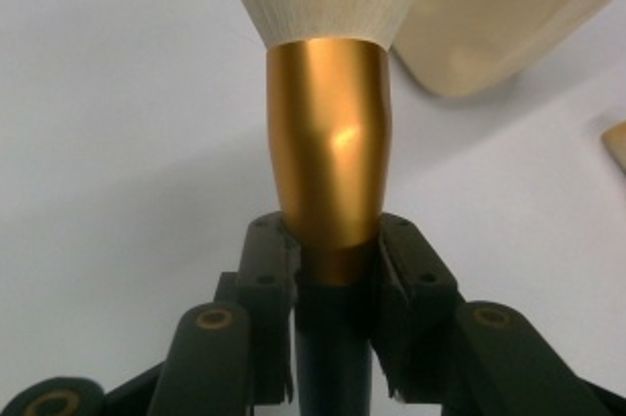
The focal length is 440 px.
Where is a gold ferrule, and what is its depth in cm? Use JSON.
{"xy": [330, 106], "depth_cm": 7.4}
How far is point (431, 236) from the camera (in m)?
0.187
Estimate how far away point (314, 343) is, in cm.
8.5
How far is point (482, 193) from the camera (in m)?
0.201
